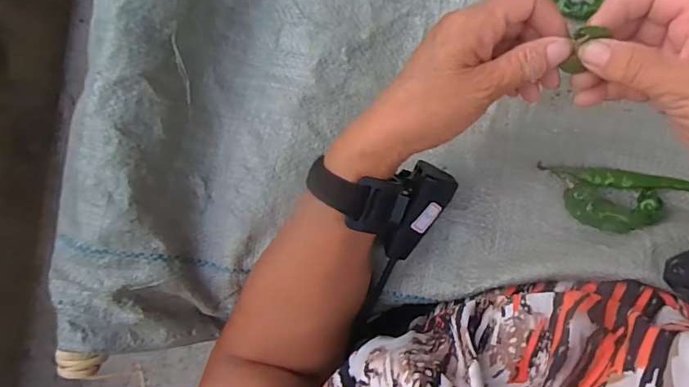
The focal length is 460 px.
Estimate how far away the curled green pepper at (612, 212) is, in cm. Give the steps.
Edges: (563, 202), (663, 216)
Physical span ≈ 7.6 cm
Span in pixels = sqrt((663 - 563)^2 + (216 - 202)^2) = 101 px
Distance from the camera = focal length * physical span / span in pixels = 460 * 7.6 / 101 = 34.6 cm
